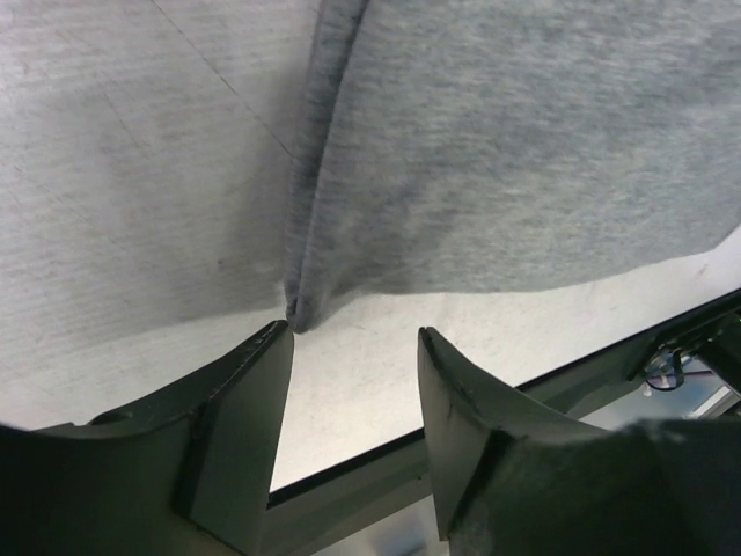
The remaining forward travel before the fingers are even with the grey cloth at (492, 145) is 0.041m.
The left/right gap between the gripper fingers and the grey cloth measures 0.043m to the right.
